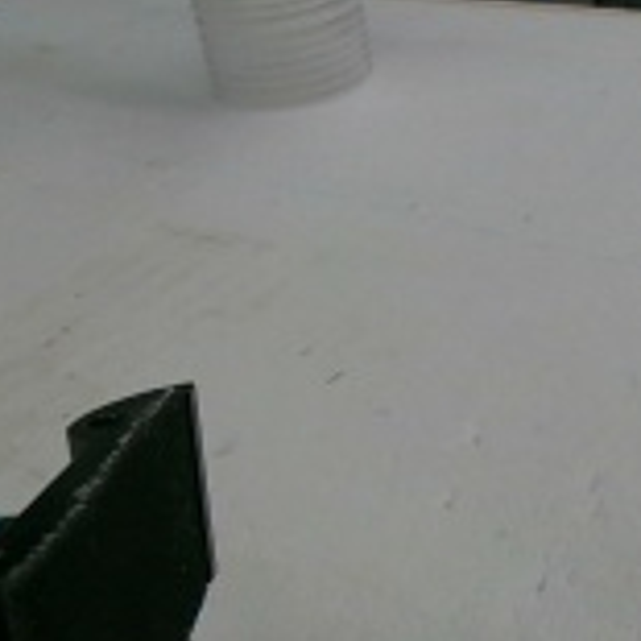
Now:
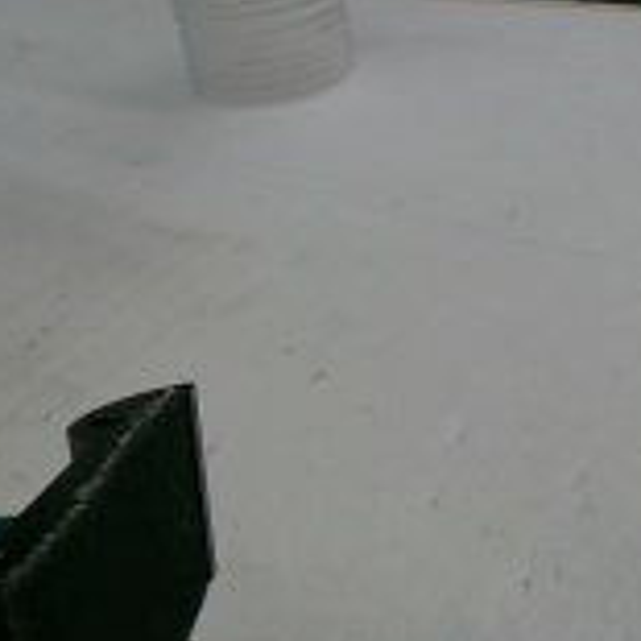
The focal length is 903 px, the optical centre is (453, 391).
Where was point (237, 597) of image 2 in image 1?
[253, 597]
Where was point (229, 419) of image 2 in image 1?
[243, 420]
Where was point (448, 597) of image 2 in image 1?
[462, 599]
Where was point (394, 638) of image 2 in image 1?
[408, 639]
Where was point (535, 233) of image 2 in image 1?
[551, 237]
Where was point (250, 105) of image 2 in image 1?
[268, 108]
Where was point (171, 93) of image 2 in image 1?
[190, 95]
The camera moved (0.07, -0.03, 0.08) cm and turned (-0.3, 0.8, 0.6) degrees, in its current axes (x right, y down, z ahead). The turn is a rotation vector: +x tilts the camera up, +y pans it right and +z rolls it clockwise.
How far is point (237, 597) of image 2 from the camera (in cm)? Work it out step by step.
Match in image 1: (253, 597)
Lens distortion: small
Without the rotation = (253, 597) rotated by (0.3, -0.8, -0.6) degrees = (242, 595)
Parallax in x = 242 - 237 = 5 px, too small to triangulate
Depth by eye ≈ 16.5 cm
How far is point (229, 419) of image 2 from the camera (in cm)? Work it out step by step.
Match in image 1: (243, 420)
Lens distortion: small
Without the rotation = (243, 420) rotated by (0.3, -0.8, -0.6) degrees = (230, 418)
Parallax in x = 230 - 229 = 1 px, too small to triangulate
Depth by eye ≈ 20.6 cm
